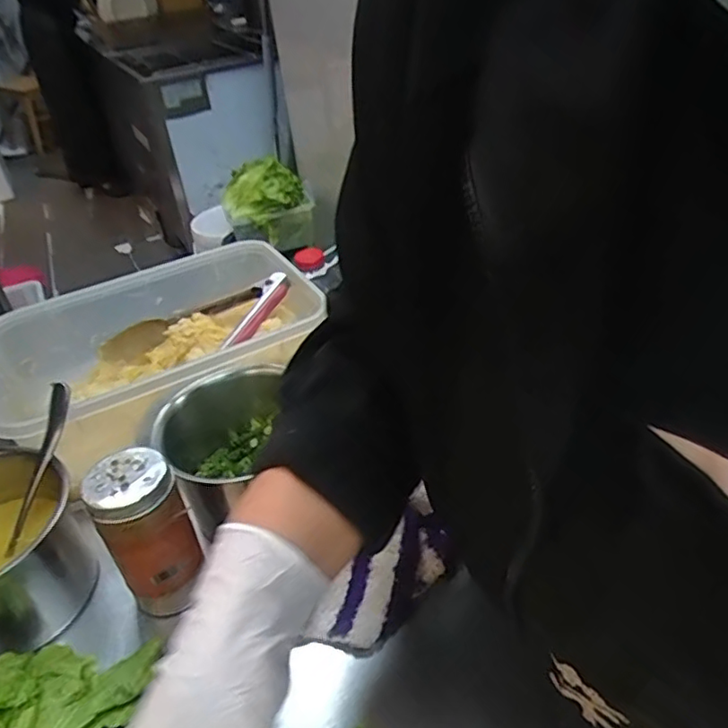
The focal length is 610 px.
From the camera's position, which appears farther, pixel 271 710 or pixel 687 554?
pixel 271 710

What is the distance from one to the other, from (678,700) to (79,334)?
64.1 cm

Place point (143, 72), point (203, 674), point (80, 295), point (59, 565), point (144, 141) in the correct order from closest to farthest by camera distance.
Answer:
point (203, 674) < point (59, 565) < point (80, 295) < point (143, 72) < point (144, 141)

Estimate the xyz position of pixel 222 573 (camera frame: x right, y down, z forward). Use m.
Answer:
(-0.065, 0.096, 0.280)

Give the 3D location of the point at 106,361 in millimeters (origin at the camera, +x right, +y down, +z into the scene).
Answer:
(-280, -2, 661)

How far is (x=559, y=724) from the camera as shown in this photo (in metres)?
0.35

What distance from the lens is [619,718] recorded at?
219 mm

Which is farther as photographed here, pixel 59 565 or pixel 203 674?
pixel 59 565

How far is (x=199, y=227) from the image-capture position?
6.979 ft

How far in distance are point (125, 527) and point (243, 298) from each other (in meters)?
0.32

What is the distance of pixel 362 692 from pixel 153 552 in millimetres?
168

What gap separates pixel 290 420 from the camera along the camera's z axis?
1.125 ft

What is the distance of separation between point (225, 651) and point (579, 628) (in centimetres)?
14.2

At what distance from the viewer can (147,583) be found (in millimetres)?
431

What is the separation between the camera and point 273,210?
1.61 m

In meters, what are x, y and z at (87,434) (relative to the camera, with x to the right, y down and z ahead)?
(-0.237, 0.060, 0.522)

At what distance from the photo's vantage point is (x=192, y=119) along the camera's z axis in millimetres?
1867

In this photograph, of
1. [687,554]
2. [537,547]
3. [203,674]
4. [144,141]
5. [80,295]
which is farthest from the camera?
[144,141]

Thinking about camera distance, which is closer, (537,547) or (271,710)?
(537,547)

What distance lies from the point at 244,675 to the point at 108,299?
1.651ft

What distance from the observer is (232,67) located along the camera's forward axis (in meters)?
2.12

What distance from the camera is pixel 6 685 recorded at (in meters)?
0.39

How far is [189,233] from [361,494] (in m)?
1.94
